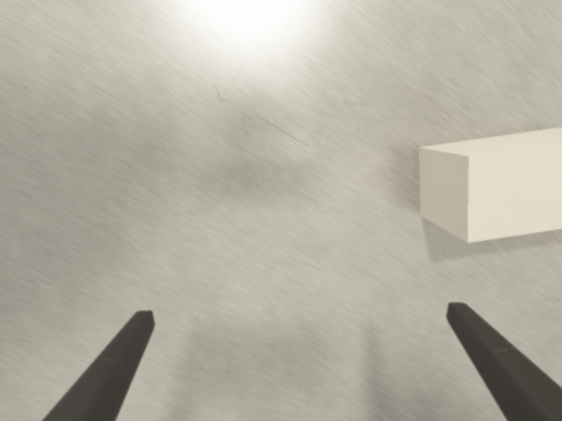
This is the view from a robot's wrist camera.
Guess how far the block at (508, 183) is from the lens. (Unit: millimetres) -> 178 millimeters or so.
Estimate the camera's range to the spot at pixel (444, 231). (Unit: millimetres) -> The spot at pixel (444, 231) sits about 240 millimeters away.
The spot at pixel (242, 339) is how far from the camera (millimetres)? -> It's about 248 millimeters away.
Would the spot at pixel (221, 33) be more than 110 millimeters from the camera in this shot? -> Yes.
